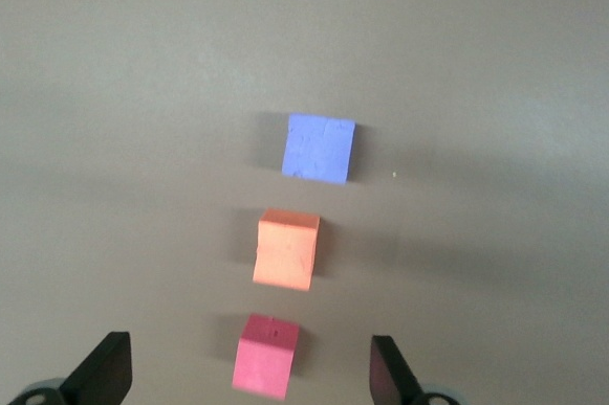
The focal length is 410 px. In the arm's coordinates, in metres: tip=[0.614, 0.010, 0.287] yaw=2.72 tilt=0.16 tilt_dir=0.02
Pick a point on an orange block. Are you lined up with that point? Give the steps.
Orange block: at (286, 233)
Going straight down, the gripper lands at: (300, 230)
Offset right in the picture ≈ -0.014 m
Offset up in the picture ≈ -0.004 m
Picture right, in the arm's axes = (cos(yaw), sin(yaw)) = (cos(2.72), sin(2.72)) = (-0.912, 0.409)
Picture up, in the arm's axes = (-sin(yaw), cos(yaw)) = (-0.409, -0.912)
Move = offset right · picture right + offset up · picture up = -0.014 · (-0.912, 0.409) + (-0.004) · (-0.409, -0.912) = (0.014, -0.002) m
New position = tip + move = (0.614, 0.010) + (0.014, -0.002) = (0.628, 0.008) m
Distance to move = √(0.014² + (-0.002)²) = 0.014 m
Lined up (within 0.02 m)? 0.014 < 0.02, so yes
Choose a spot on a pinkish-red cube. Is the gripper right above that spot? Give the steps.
Pinkish-red cube: at (267, 343)
Going straight down, the gripper lands at: (300, 230)
Offset right in the picture ≈ -0.038 m
Offset up in the picture ≈ -0.129 m
Picture right, in the arm's axes = (cos(yaw), sin(yaw)) = (cos(2.72), sin(2.72)) = (-0.912, 0.409)
Picture up, in the arm's axes = (-sin(yaw), cos(yaw)) = (-0.409, -0.912)
Move = offset right · picture right + offset up · picture up = -0.038 · (-0.912, 0.409) + (-0.129) · (-0.409, -0.912) = (0.087, 0.102) m
New position = tip + move = (0.614, 0.010) + (0.087, 0.102) = (0.701, 0.112) m
Distance to move = √(0.087² + 0.102²) = 0.134 m
Lined up (within 0.02 m)? 0.134 ≥ 0.02, so no
